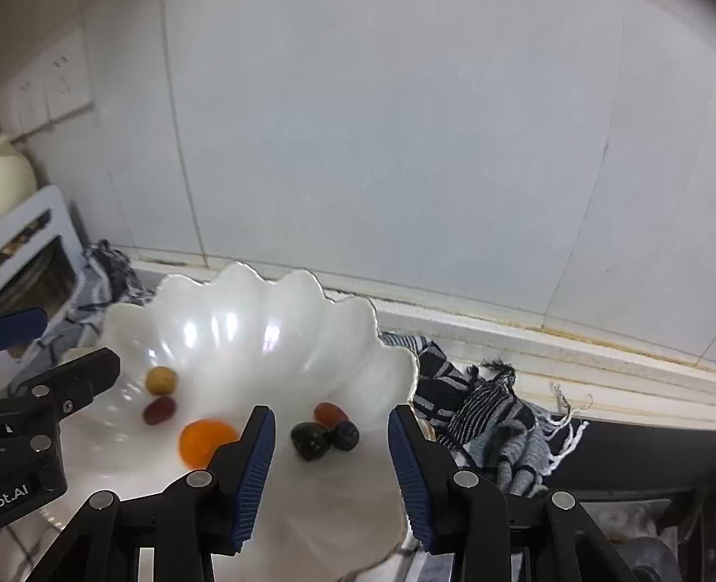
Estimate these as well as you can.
Q1. From where this photo was taken, how far away is the spot at column 71, row 149? Report lengths in mm.
A1. Roughly 261 millimetres.

Q2. Tell me the distance from the camera to the spot at column 295, row 562. Report lengths in mm.
A2. Roughly 157 millimetres.

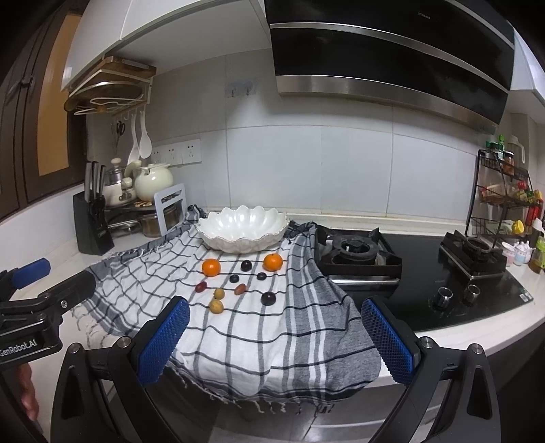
Q3. From where this photo was taken, how far away is the spot at column 409, row 341? Report lengths in mm.
A3. Roughly 67 millimetres.

Q4. Tell me the distance from the camera to the spot at column 162, row 112. Report lengths in mm.
A4. Roughly 655 millimetres.

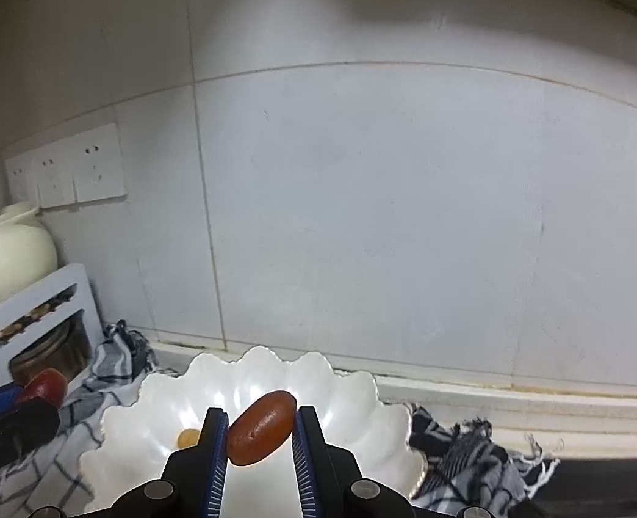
Q5. From where this photo was taken, how far away is the spot at column 341, row 133? Report lengths in mm.
A5. Roughly 326 millimetres.

Q6. Tell me the distance from the camera to the spot at column 455, row 357. Report lengths in mm.
A6. Roughly 370 millimetres.

